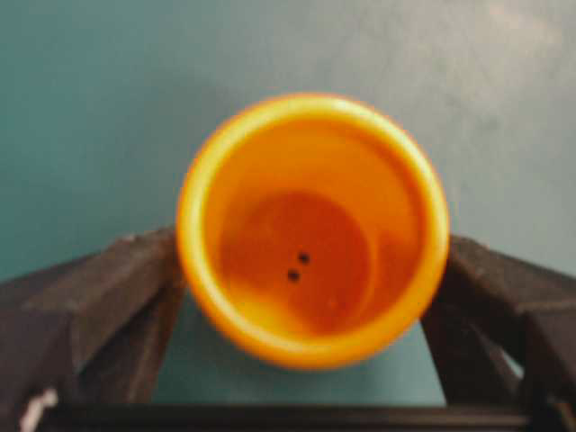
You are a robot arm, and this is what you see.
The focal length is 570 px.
<question>Find the small yellow-orange plastic cup. Give the pixel, then the depth in inches. Format: JSON</question>
<answer>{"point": [313, 230], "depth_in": 7.1}</answer>
<question>what depth is the spot at pixel (423,194) at
(in inches) Format: JSON</question>
<answer>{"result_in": 5.0}</answer>
